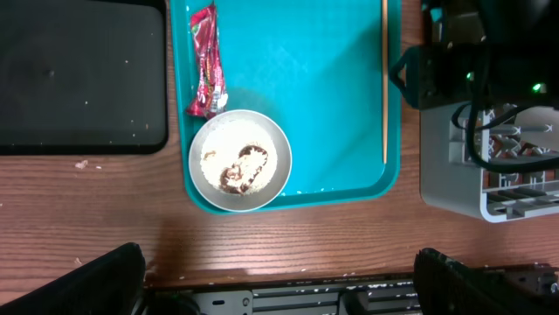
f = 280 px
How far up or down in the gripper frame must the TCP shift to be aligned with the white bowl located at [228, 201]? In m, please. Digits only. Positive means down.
0.127
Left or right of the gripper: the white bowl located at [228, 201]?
left
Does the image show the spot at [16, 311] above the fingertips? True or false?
false
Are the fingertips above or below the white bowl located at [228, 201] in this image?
below
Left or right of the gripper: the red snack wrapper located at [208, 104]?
left
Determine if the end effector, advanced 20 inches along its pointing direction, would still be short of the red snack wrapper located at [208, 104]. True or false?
false
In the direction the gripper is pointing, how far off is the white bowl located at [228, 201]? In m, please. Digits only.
0.216
